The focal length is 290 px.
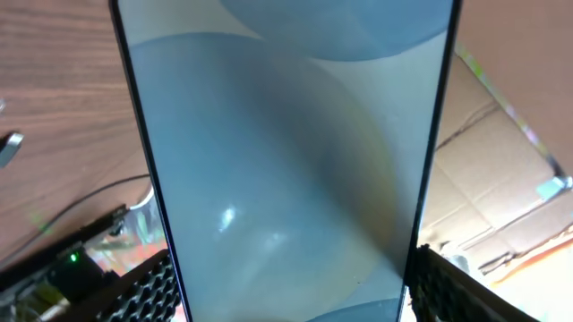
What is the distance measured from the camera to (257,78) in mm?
65

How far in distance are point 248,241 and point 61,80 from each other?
8.07 inches

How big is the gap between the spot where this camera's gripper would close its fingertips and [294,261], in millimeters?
11

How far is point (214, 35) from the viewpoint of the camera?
62 mm

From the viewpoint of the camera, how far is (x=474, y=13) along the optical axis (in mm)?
558

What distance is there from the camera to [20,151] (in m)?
0.229

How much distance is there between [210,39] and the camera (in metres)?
0.062

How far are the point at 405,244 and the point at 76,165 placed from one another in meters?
0.354

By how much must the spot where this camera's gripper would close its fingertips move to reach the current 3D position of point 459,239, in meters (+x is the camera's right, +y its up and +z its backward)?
(0.534, -0.207, -0.798)

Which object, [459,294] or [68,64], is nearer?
[459,294]

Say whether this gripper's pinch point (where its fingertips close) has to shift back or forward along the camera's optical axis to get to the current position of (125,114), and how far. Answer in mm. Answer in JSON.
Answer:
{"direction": "forward", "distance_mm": 213}

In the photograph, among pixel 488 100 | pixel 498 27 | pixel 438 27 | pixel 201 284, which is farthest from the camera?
pixel 488 100

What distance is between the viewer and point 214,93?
6.7cm

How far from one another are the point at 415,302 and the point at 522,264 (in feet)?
3.516

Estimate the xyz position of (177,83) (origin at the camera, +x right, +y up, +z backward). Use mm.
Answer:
(-25, 18, -66)

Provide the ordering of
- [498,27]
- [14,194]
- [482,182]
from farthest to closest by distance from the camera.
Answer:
[482,182] > [498,27] > [14,194]

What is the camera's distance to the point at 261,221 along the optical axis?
8.0 centimetres

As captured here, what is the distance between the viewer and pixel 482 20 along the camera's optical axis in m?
0.549

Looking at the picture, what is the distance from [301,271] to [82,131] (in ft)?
0.911

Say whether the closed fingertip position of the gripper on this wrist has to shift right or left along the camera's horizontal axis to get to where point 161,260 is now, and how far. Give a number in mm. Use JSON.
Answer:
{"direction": "left", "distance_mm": 35}

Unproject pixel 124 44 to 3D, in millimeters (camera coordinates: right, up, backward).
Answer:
(-35, 25, -62)

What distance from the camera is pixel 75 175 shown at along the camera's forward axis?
0.335 metres

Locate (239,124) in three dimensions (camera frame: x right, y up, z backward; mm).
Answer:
(-11, 9, -70)

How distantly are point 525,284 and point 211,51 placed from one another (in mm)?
1177

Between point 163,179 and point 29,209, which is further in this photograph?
point 29,209

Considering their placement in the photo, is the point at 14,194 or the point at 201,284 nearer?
the point at 201,284
